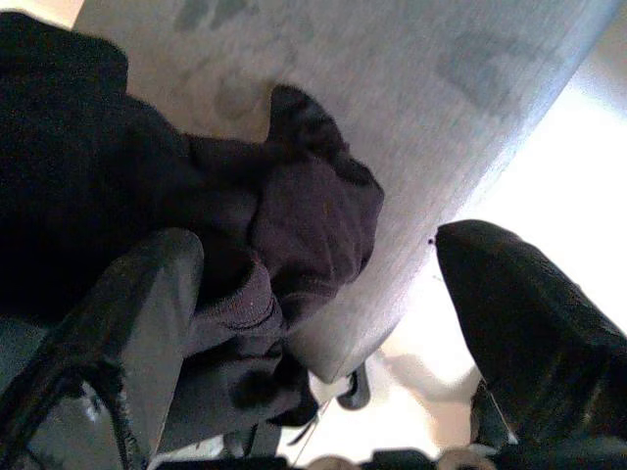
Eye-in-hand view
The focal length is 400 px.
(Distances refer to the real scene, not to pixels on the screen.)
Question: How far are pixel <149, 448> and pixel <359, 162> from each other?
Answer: 274 millimeters

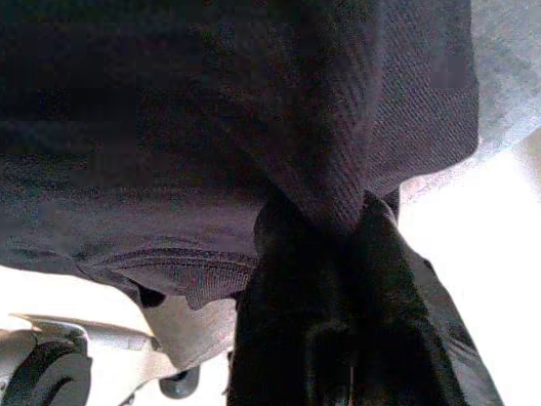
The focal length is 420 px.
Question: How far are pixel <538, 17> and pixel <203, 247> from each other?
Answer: 275 millimeters

